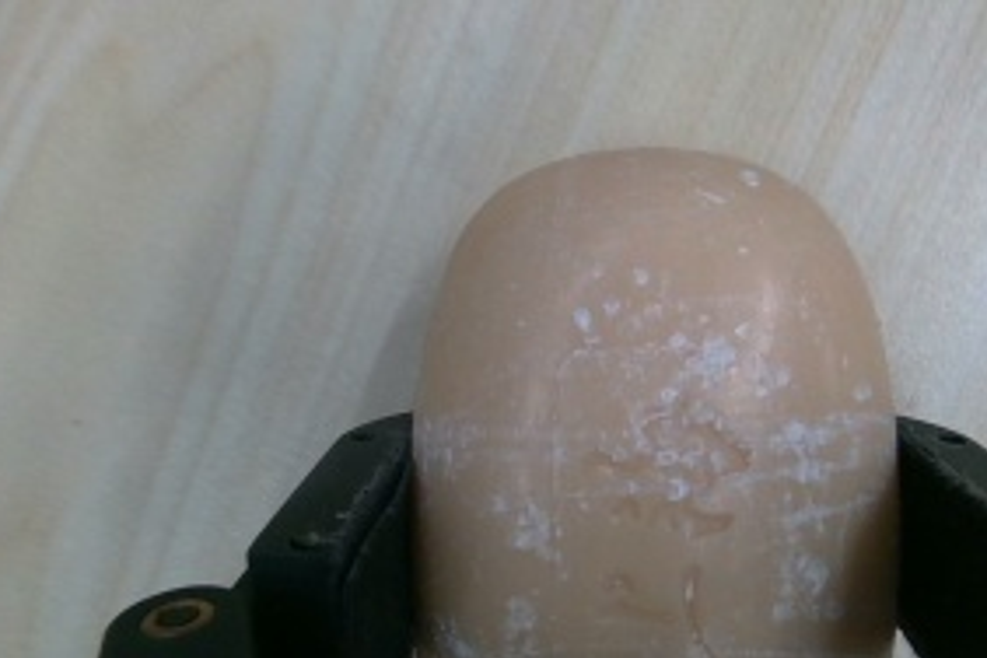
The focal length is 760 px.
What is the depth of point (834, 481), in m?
0.077
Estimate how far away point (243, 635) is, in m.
0.063
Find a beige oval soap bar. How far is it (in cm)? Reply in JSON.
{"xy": [656, 418], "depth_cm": 7.3}
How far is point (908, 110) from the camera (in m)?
0.114
